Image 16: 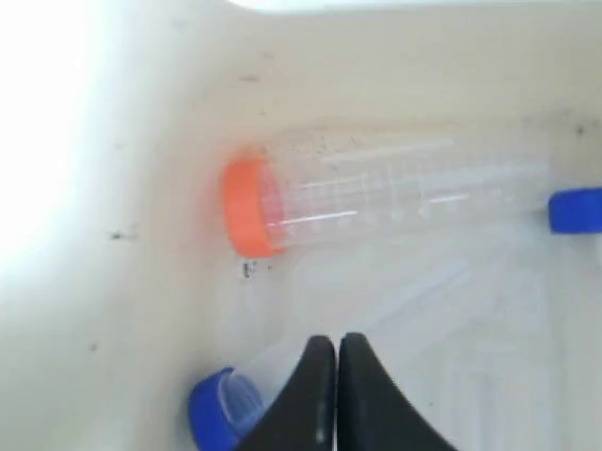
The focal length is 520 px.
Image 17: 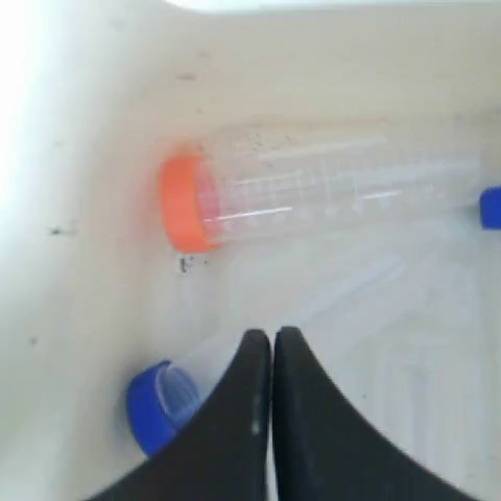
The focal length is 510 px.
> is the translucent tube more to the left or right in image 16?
right
